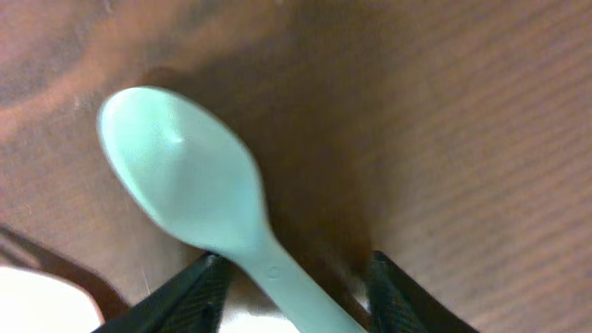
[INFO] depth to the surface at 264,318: 0.10 m
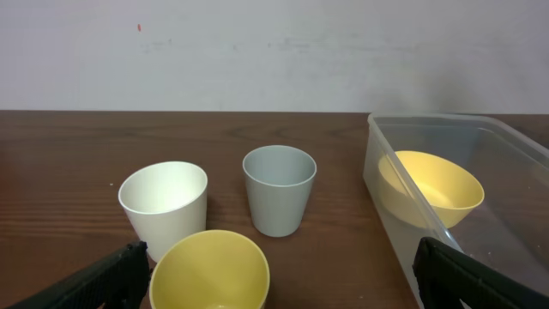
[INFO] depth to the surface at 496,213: 0.35 m
